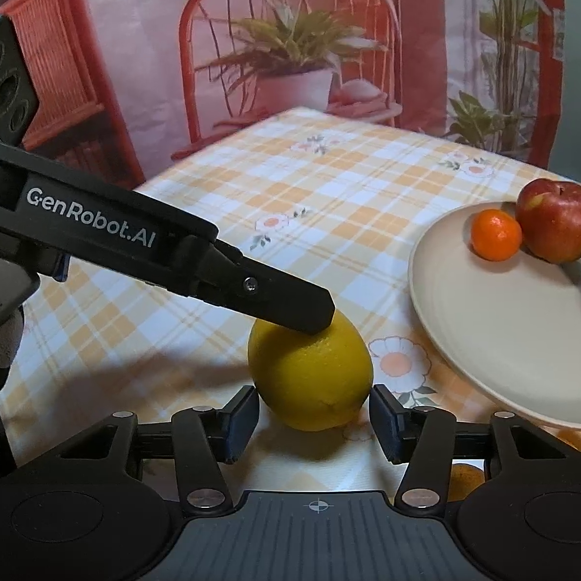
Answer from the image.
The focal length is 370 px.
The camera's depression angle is 43 degrees.
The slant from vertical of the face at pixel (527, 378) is 89 degrees.
